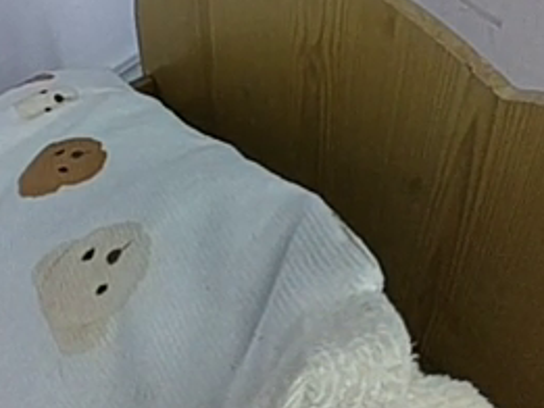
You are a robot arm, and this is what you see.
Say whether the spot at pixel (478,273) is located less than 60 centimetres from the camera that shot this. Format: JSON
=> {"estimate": true}
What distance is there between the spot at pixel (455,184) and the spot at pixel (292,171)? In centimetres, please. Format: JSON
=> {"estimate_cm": 12.4}
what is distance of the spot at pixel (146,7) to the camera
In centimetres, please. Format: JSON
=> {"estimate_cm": 43.4}
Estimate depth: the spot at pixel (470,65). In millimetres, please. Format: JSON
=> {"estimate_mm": 239}
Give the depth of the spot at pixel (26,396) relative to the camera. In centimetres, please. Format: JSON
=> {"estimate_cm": 18.8}
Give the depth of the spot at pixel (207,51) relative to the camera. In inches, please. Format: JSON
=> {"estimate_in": 15.6}
